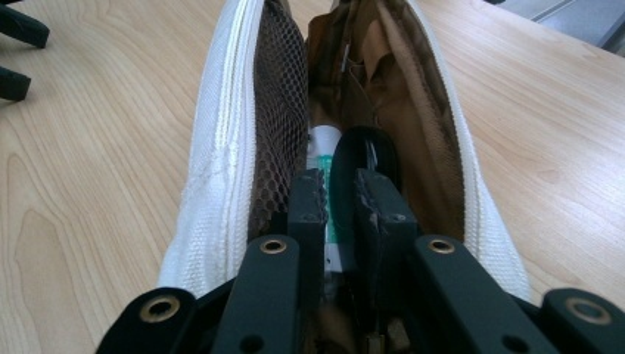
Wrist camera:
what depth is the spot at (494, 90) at roughly 26.8 centimeters
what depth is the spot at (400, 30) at roughly 13.4 centimeters
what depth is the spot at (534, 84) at roughly 27.2 centimeters
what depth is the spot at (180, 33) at roughly 32.5 centimeters
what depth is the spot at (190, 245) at roughly 6.3 centimeters
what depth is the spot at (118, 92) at roughly 26.8 centimeters
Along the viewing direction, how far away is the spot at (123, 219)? roughly 19.5 centimeters
